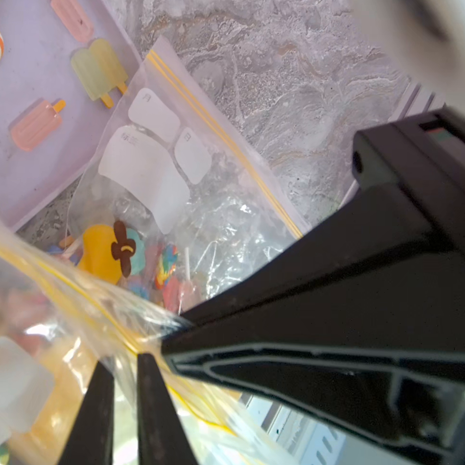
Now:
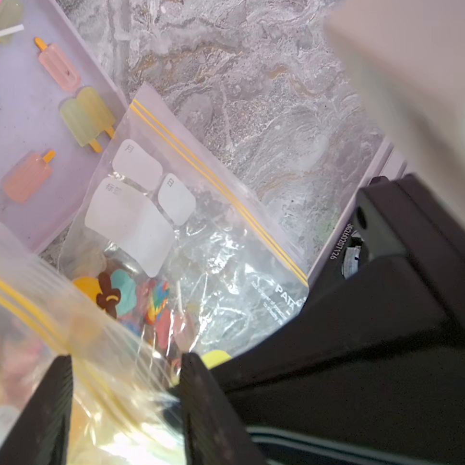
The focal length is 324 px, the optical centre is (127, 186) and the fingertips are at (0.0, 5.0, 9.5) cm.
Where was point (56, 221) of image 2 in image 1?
[63, 174]
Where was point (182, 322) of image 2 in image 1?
[189, 291]
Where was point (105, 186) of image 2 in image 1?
[120, 136]
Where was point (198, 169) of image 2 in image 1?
[214, 129]
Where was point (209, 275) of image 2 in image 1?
[219, 243]
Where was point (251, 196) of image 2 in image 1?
[263, 164]
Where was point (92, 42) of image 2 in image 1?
out of view
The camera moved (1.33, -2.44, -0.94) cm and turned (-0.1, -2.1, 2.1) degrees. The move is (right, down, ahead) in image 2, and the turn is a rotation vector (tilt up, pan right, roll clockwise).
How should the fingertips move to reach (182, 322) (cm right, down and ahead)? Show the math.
Match in image 1: (189, 291)
Lens distortion: small
With the camera's turn undone = (189, 291) rotated by (0.1, 2.1, -2.1) degrees = (205, 289)
Disparity in y = 289 − 322 = -33 px
Pixels from centre = 289 − 186 = 103 px
Depth = (focal length × move down − pixels from centre × move ahead) / disparity = (324 × (-2.44) − 103 × (-0.94)) / (-33) = (-790.56 − (-96.82)) / (-33) = -693.74 / (-33) = 21.0 cm
Right of the camera ≈ 3.5 cm
Down from the camera ≈ 8.3 cm
Offset = (right, down, depth) − fingertips = (3.5, 8.3, 21.0) − (0.0, 5.0, 9.5) = (3.5, 3.3, 11.5) cm
Between the fingers? no
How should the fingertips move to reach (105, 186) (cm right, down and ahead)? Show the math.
Match in image 1: (120, 136)
Lens distortion: small
With the camera's turn undone = (120, 136) rotated by (0.1, 2.1, -2.1) degrees = (130, 136)
Disparity in y = 136 − 186 = -50 px
Pixels from centre = 136 − 186 = -50 px
Depth = (focal length × move down − pixels from centre × move ahead) / disparity = (324 × (-2.44) − (-50) × (-0.94)) / (-50) = (-790.56 − 47) / (-50) = -837.56 / (-50) = 16.8 cm
Right of the camera = (x − centre x) × depth / focal length = (105 − 127) × 16.8 / 324 = -1.1 cm
Down from the camera = (y − centre y) × depth / focal length = (186 − 186) × 16.8 / 324 = 0.0 cm
Offset = (right, down, depth) − fingertips = (-1.1, 0.0, 16.8) − (0.0, 5.0, 9.5) = (-1.1, -5.0, 7.3) cm
Between the fingers? no
